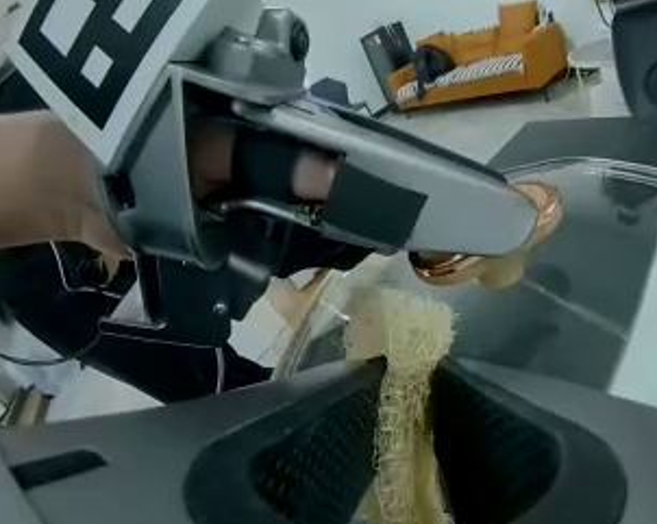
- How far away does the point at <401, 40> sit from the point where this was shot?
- The camera is 122.2 in from the point at <401, 40>.
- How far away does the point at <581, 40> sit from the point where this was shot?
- The camera is 68.8 in from the point at <581, 40>.
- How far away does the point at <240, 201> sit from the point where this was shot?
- The camera is 4.6 in from the point at <240, 201>.
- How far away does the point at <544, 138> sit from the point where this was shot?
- The camera is 11.2 in from the point at <544, 138>.
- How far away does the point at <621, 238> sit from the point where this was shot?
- The camera is 5.9 in from the point at <621, 238>.
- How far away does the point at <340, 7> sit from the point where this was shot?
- The camera is 130.2 in from the point at <340, 7>.
